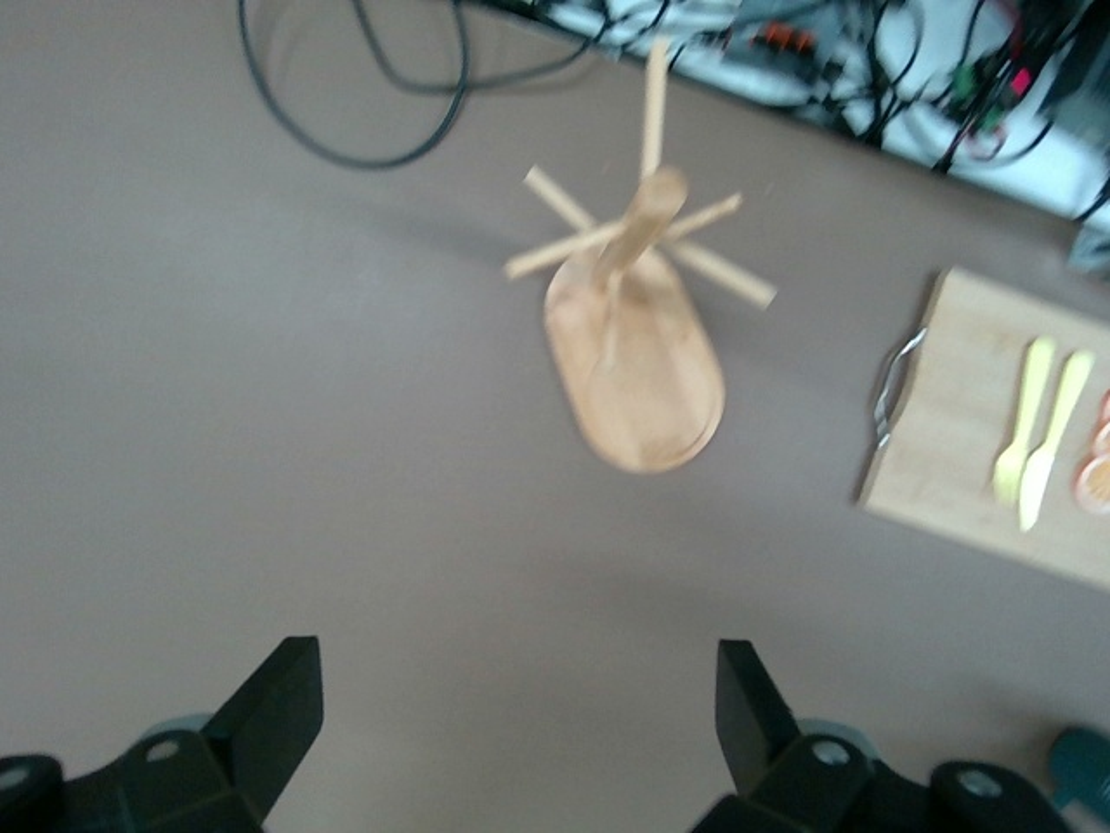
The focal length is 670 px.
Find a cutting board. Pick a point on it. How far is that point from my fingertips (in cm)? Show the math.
Where the fingertips would meet: at (518, 678), depth ~ 16.4 cm
Cutting board: at (927, 481), depth ~ 64.3 cm
Ahead = object depth - fingertip depth = 64.3 - 16.4 = 47.9 cm
Right of the fingertips ~ 36.3 cm
Down from the fingertips ~ -0.7 cm
Distance = sqrt(ahead**2 + right**2 + down**2) = sqrt(47.9**2 + 36.3**2 + (-0.7)**2) = 60.1 cm
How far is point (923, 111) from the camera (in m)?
0.64
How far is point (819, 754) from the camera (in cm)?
10.5
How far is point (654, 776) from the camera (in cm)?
65.8
